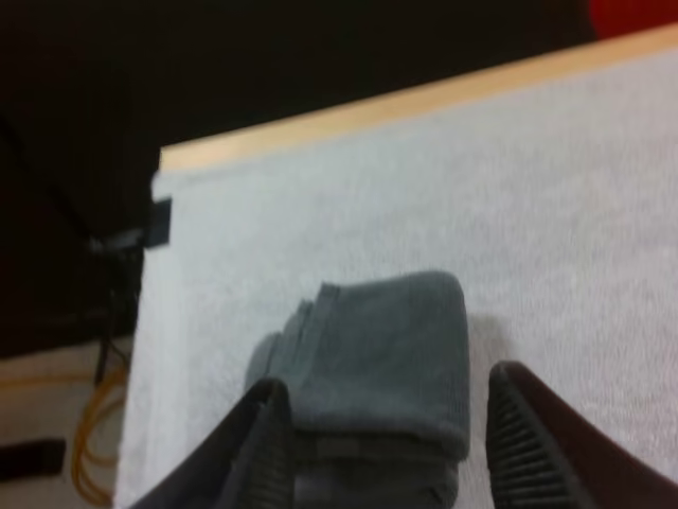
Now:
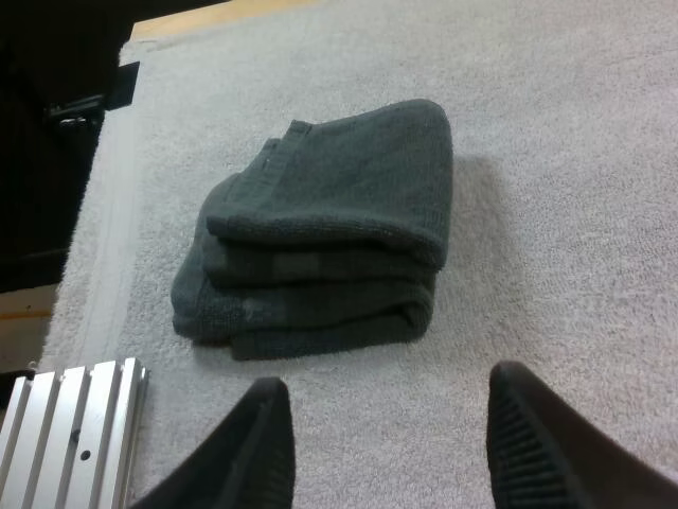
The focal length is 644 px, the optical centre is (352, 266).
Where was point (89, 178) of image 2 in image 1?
[137, 327]
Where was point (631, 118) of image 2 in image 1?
[624, 280]
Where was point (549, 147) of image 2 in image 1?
[552, 310]
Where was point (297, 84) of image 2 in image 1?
[320, 229]
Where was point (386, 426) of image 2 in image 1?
out of view
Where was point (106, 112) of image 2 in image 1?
[146, 252]
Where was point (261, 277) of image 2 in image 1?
[308, 459]
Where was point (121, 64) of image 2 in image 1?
[155, 200]
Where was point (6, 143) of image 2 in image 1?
[32, 229]
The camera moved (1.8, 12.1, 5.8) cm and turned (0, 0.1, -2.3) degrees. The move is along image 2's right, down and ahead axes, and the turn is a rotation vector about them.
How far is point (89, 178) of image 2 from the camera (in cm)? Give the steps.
In image 1: (137, 327)
Lens distortion: small
Corrected for the turn = (137, 327) rotated by (0, -0.1, 2.3) degrees = (133, 318)
Parallax in y = 318 - 178 = 140 px
Pixels from centre = 318 - 266 = 52 px
Depth = (focal length · move down - pixels from centre · move ahead) / parallax = (644 · 12.1 - 52 · 5.8) / 140 = (7792.4 - 301.6) / 140 = 7490.8 / 140 = 53.5 cm
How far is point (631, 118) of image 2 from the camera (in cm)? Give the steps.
In image 1: (624, 280)
Lens distortion: small
Corrected for the turn = (624, 280) rotated by (0, -0.1, 2.3) degrees = (622, 291)
Parallax in y = 291 - 118 = 173 px
Pixels from centre = 291 - 266 = 25 px
Depth = (focal length · move down - pixels from centre · move ahead) / parallax = (644 · 12.1 - 25 · 5.8) / 173 = (7792.4 - 145) / 173 = 7647.4 / 173 = 44.2 cm
